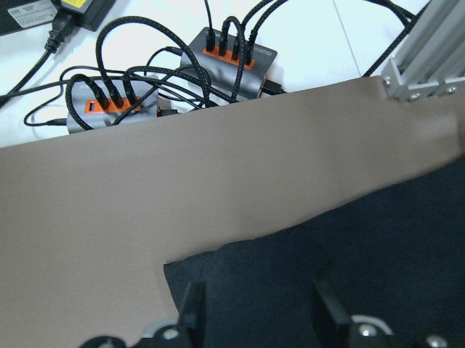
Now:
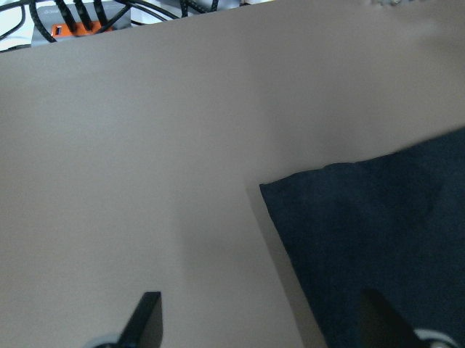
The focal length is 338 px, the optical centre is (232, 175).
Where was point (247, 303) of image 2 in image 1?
out of view
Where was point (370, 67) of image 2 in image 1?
[396, 142]
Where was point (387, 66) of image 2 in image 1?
[415, 143]
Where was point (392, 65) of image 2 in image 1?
[421, 143]
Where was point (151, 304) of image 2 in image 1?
on the gripper
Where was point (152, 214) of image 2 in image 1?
[139, 277]
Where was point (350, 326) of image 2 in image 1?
out of view
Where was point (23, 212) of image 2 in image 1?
[18, 257]
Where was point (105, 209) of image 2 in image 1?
[94, 266]
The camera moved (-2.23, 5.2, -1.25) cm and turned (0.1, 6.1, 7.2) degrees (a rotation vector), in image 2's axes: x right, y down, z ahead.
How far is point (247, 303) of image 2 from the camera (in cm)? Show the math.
Same point in image 1: out of view, so can't triangulate
Depth ≈ 21.4 cm
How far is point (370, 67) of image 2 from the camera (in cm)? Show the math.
Same point in image 1: (396, 142)
Lens distortion: small
With the camera's turn undone = (396, 142) rotated by (-0.1, -6.1, -7.2) degrees = (349, 127)
Shift in y = 127 − 67 = 60 px
Pixels from centre = 127 − 175 = -48 px
Depth = (focal length × move down − pixels from centre × move ahead) / shift = (338 × 5.2 − (-48) × (-1.25)) / 60 = (1757.6 − 60) / 60 = 1697.6 / 60 = 28.3 cm
